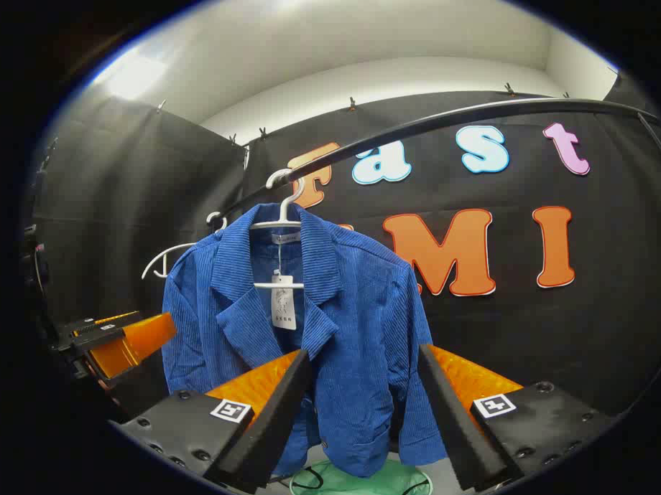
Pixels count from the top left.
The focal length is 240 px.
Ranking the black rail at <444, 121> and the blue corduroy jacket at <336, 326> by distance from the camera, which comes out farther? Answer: blue corduroy jacket
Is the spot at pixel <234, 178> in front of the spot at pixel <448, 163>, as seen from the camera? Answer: no
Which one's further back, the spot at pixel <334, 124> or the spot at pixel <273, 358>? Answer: spot at pixel <334, 124>
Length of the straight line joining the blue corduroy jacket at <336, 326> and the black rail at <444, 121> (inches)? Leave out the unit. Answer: 12
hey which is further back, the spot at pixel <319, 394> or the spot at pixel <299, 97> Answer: spot at pixel <299, 97>
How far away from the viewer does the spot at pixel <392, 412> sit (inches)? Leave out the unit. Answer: 12
